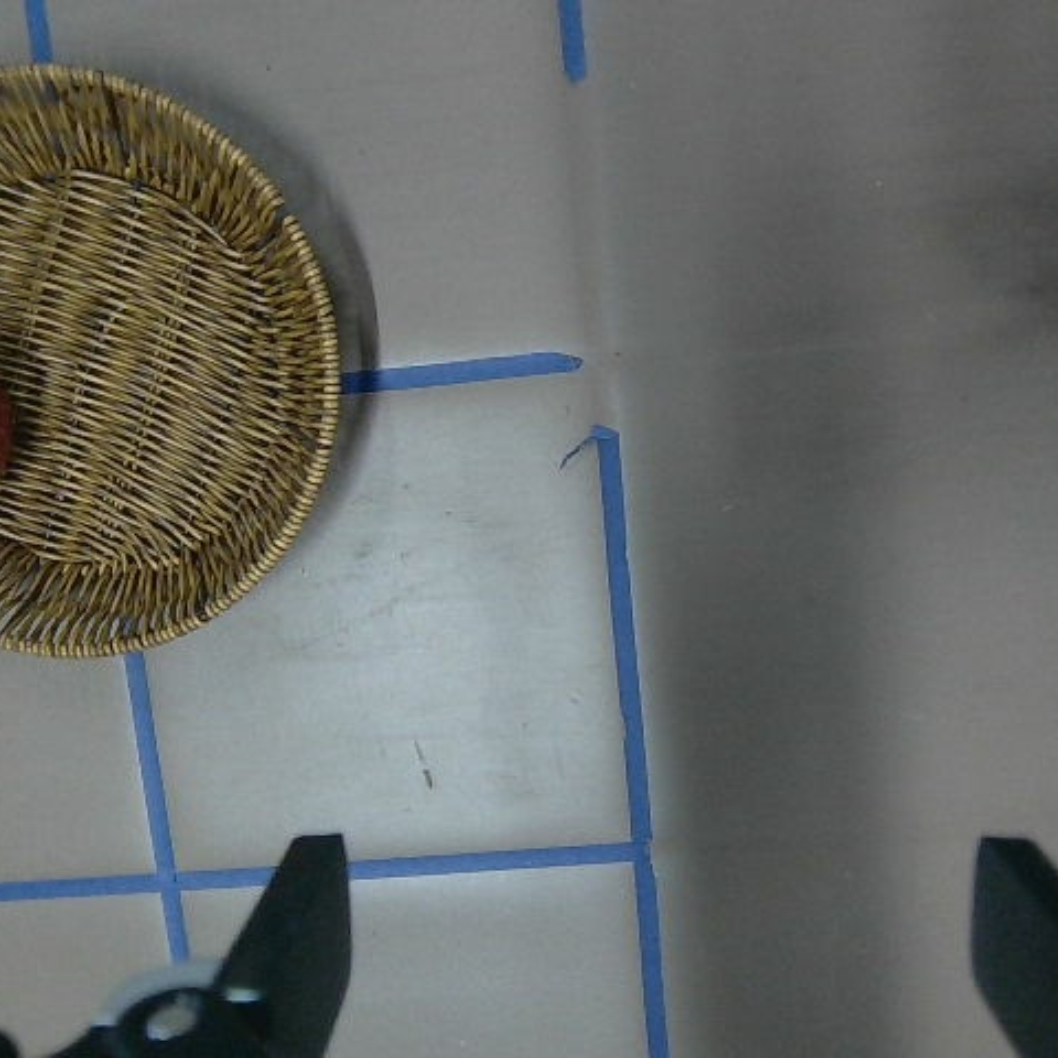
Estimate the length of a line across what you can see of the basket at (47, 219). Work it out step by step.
Real span ≈ 24.6 cm
Edges: (91, 71), (91, 655)
Span in pixels = 655 - 71 = 584 px
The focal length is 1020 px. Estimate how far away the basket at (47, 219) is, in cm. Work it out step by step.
Depth = focal length · real span / span in pixels = 1020 · 24.6 / 584 = 43.0 cm
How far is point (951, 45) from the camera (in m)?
0.436
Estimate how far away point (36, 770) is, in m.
0.506
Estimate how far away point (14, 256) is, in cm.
46.1
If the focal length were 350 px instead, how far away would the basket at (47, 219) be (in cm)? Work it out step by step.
Depth = focal length · real span / span in pixels = 350 · 24.6 / 584 = 14.7 cm
